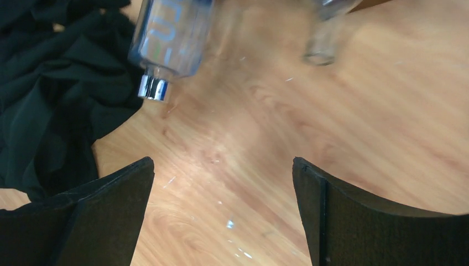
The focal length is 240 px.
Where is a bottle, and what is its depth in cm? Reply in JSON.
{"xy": [173, 21], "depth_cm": 22.1}
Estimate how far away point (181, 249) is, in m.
0.30
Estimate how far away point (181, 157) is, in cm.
30.6
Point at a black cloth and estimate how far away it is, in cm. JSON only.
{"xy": [71, 78], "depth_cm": 26.8}
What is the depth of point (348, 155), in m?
0.28
